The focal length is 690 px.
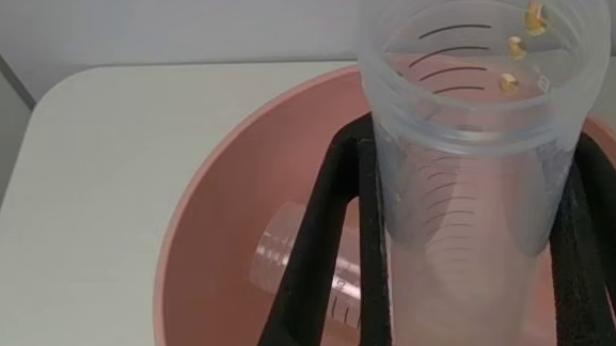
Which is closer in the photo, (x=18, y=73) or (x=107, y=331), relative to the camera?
(x=107, y=331)

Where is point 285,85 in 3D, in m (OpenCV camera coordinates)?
(-0.009, -0.040, 0.323)

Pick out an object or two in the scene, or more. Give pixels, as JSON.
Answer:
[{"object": "clear emptied tube", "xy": [274, 251]}]

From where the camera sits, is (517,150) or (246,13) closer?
(517,150)

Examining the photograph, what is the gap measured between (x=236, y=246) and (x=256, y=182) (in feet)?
0.072

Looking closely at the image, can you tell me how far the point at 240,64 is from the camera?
1.092ft

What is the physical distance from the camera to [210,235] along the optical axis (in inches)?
8.62

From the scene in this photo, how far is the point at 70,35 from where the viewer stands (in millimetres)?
323

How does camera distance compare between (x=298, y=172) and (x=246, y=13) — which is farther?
(x=246, y=13)

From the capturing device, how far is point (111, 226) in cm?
29.8

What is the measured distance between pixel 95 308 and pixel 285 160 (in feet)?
0.336

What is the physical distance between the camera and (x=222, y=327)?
0.220 metres

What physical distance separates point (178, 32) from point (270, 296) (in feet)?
0.450

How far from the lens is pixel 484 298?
11.8cm

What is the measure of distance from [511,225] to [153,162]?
0.753 ft

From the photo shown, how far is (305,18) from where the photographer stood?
1.002 feet

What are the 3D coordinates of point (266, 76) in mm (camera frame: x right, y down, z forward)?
(-18, -45, 327)

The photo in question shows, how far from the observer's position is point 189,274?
20.8cm
